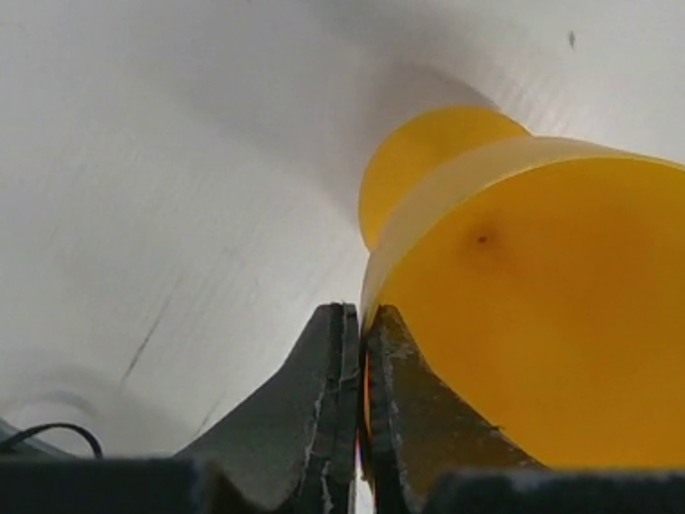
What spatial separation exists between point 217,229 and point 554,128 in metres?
0.151

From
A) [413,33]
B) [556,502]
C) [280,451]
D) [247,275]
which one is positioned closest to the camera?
[556,502]

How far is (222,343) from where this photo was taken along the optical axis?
1.167 ft

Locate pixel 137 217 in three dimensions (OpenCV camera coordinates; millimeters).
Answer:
(-88, -17, 340)

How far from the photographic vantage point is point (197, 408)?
36.5 cm

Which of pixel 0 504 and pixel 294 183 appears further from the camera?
pixel 294 183

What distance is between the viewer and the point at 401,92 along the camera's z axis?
323 millimetres

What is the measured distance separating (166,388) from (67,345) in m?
0.048

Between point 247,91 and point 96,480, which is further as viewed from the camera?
point 247,91

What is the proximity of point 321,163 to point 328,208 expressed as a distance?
20mm

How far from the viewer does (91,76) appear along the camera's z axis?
323 mm

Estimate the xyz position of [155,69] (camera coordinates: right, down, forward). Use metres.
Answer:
(-0.077, -0.077, 0.322)

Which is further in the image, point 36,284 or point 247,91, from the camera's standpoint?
point 36,284

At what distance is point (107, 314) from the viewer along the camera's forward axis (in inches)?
13.89

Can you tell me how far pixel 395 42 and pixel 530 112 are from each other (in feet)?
0.210

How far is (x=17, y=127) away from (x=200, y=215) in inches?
3.31

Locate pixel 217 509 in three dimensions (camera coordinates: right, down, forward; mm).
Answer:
(-6, 11, 35)

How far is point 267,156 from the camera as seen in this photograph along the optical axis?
0.332m

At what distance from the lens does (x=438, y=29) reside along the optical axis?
0.315 metres

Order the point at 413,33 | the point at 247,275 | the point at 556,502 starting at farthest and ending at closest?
1. the point at 247,275
2. the point at 413,33
3. the point at 556,502

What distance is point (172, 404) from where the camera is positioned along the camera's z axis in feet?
1.196

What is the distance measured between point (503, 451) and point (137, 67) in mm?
279

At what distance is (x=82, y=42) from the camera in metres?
0.319
